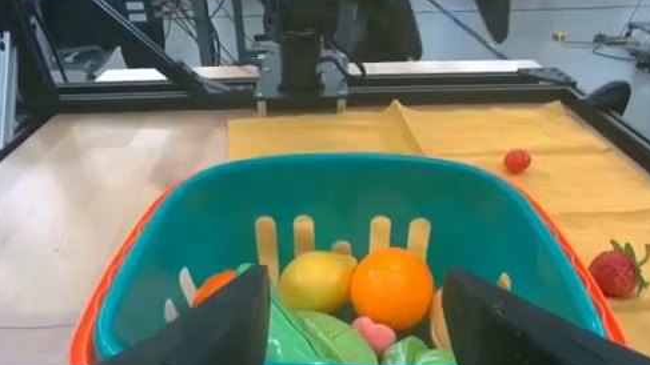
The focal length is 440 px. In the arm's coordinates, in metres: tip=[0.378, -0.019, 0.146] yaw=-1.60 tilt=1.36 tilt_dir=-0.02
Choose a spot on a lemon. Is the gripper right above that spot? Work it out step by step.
Lemon: at (312, 280)
Spot straight below the gripper: below the image
Gap right in the image ~ -0.013 m
Gap up in the image ~ 0.131 m
Image right, in the arm's axes = (cos(yaw), sin(yaw)) = (cos(-1.60), sin(-1.60)) = (-0.029, -1.000)
Image up, in the arm's axes = (-sin(yaw), cos(yaw)) = (1.000, -0.029)
Move = gap right * image right + gap up * image up = -0.013 * (-0.029, -1.000) + 0.131 * (1.000, -0.029) = (0.131, 0.009) m
Goal = tip + move = (0.378, -0.019) + (0.131, 0.009) = (0.509, -0.010) m
Distance to move = sqrt(0.131**2 + 0.009**2) = 0.131 m
Lined up (within 0.02 m)? 0.131 >= 0.02, so no
